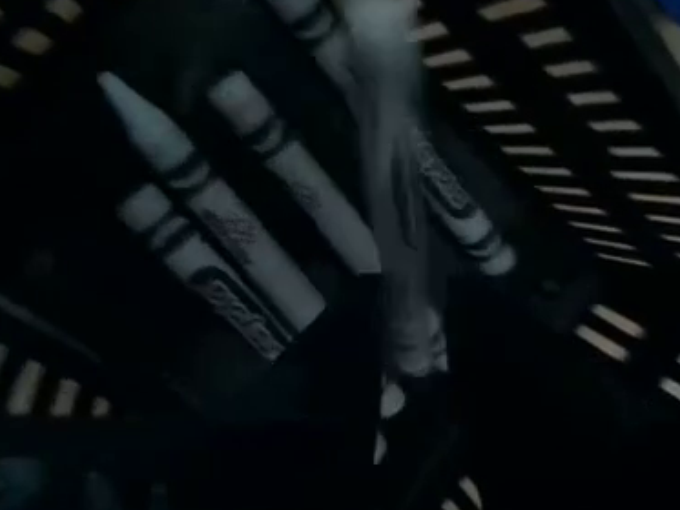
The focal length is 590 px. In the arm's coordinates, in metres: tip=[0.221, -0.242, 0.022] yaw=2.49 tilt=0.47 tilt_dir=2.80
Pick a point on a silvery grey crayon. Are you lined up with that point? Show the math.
Silvery grey crayon: at (150, 214)
Spot straight below the gripper: (364, 268)
Error right in the image ≈ -0.044 m
Error up in the image ≈ 0.016 m
Image right, in the arm's axes = (cos(yaw), sin(yaw)) = (cos(2.49), sin(2.49)) = (-0.795, 0.606)
Image up, in the arm's axes = (-sin(yaw), cos(yaw)) = (-0.606, -0.795)
Move = error right × image right + error up × image up = -0.044 × (-0.795, 0.606) + 0.016 × (-0.606, -0.795) = (0.025, -0.039) m
New position = tip + move = (0.221, -0.242) + (0.025, -0.039) = (0.246, -0.281) m
Length of the move = √(0.025² + (-0.039)²) = 0.046 m
Lined up (within 0.02 m)? 0.046 ≥ 0.02, so no
